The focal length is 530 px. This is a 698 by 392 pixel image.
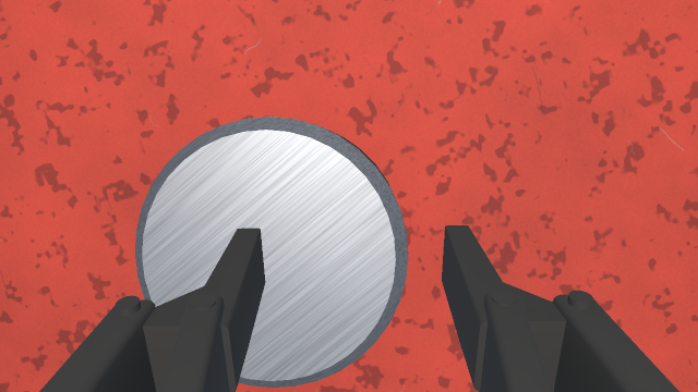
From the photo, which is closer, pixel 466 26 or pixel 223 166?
pixel 223 166

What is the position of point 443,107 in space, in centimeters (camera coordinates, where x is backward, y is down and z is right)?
(-18.7, -3.1, 3.3)

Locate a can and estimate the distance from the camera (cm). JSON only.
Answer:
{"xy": [305, 241], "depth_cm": 15.8}

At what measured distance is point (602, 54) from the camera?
0.183m

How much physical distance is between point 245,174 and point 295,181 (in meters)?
0.015

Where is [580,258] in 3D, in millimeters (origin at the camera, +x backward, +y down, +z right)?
(-190, 23, 83)

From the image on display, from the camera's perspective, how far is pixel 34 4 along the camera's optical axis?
0.190 metres

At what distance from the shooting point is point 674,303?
19.0 centimetres

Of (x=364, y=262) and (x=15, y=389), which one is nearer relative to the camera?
(x=364, y=262)

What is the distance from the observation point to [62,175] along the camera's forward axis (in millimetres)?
195

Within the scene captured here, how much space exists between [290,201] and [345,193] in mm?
16

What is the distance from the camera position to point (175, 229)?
16.0 centimetres

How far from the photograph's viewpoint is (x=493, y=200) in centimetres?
18.9

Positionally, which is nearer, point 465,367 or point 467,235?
point 467,235

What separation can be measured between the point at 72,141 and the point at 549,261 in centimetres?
17.9

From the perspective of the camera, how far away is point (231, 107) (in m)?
0.190

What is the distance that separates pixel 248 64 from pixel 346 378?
12.1 cm

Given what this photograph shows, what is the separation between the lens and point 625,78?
0.602 ft
